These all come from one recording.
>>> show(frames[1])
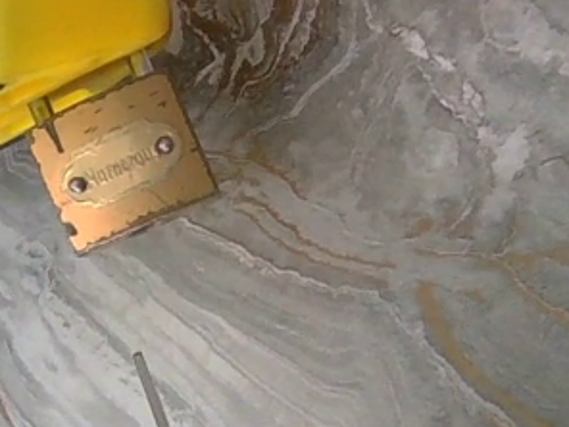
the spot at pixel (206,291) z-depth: 16.9 cm
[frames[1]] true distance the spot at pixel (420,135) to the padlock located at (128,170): 5.6 cm
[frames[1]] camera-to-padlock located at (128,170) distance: 14.0 cm
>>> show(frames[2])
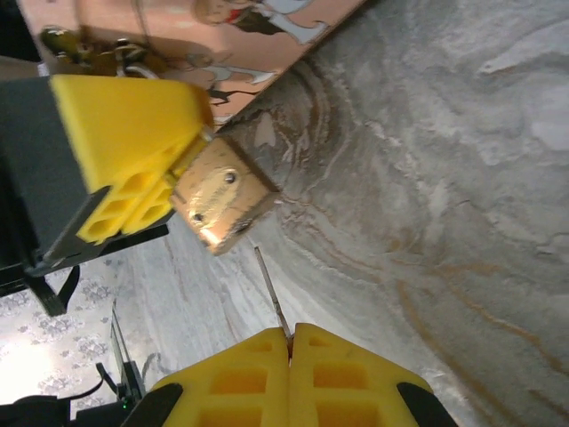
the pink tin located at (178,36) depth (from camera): 10.9 cm
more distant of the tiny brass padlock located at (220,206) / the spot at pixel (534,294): The tiny brass padlock located at (220,206)
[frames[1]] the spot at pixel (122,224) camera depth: 14.1 cm
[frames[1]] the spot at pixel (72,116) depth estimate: 14.0 cm
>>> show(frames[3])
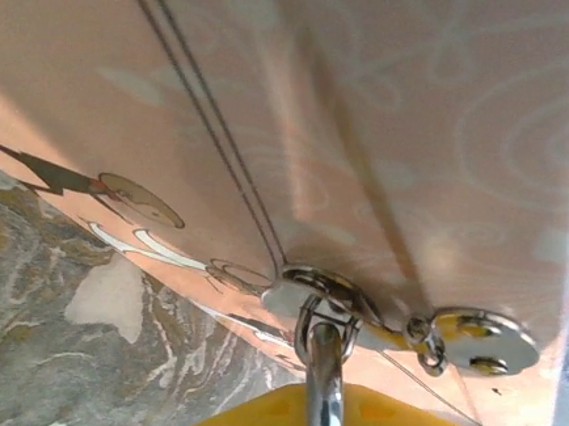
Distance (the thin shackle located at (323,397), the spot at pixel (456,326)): 2.0 cm
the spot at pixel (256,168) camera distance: 5.3 cm
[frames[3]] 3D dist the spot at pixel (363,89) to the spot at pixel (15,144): 5.6 cm
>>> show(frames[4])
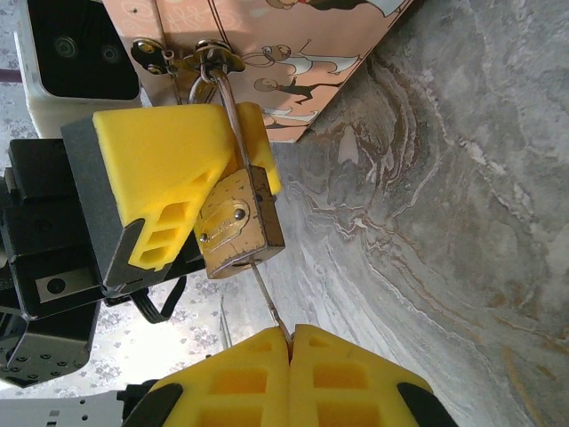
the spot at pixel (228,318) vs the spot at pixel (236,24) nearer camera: The spot at pixel (236,24)
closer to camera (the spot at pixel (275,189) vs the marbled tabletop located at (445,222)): The marbled tabletop located at (445,222)
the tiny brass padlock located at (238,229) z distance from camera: 10.0 cm
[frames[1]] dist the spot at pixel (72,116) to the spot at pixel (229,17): 6.0 cm
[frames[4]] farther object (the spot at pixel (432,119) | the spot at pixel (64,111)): The spot at pixel (64,111)
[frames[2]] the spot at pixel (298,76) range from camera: 15.1 cm
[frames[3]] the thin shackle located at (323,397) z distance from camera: 6.6 cm
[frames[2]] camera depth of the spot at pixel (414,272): 9.8 cm
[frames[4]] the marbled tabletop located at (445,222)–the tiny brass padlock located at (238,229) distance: 6.0 cm
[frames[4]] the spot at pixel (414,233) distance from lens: 11.4 cm
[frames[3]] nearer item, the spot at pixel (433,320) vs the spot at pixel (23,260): The spot at pixel (433,320)
